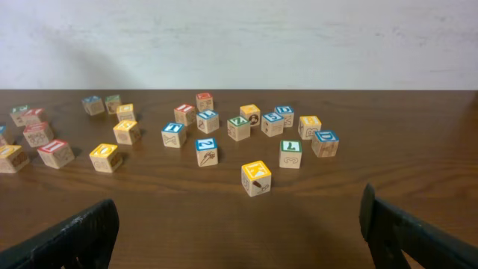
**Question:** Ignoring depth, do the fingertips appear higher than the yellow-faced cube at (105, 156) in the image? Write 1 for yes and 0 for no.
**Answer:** 0.

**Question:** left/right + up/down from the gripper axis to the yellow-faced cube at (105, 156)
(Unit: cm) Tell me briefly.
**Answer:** Move the gripper 19 cm left and 10 cm down.

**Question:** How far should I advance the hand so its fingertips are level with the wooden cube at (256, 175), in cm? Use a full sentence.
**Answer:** Projected onto the approach axis, the distance from the fingertips to the wooden cube at (256, 175) comes to 18 cm.

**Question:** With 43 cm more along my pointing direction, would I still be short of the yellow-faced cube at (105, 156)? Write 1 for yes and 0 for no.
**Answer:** 0

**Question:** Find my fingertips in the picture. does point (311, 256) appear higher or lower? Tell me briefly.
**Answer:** In the picture, point (311, 256) appears lower than the fingertips.

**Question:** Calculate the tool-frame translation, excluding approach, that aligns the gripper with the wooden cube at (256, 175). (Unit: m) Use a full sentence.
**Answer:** It's 0.02 m right and 0.10 m down in the gripper's frame.

